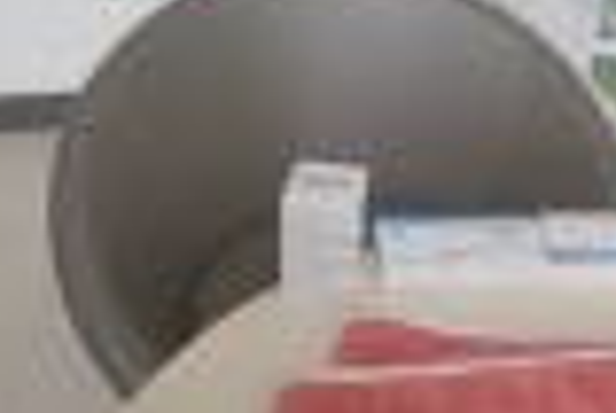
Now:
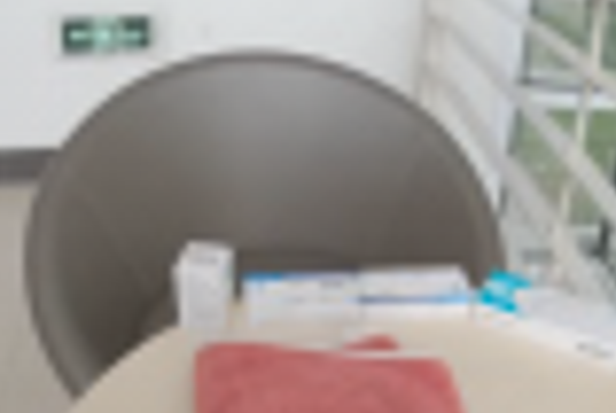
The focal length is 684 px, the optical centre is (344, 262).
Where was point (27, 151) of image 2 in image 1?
[60, 96]
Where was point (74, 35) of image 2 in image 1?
out of view
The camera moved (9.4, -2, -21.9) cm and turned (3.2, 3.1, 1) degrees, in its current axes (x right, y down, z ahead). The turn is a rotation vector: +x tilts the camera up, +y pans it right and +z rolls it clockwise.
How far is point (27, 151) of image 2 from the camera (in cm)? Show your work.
Same point in image 1: (60, 96)
Lens distortion: too large to triangulate
Estimated depth ≈ 241.2 cm
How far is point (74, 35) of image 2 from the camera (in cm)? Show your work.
Same point in image 1: out of view, so can't triangulate
Estimated depth ≈ 221.0 cm
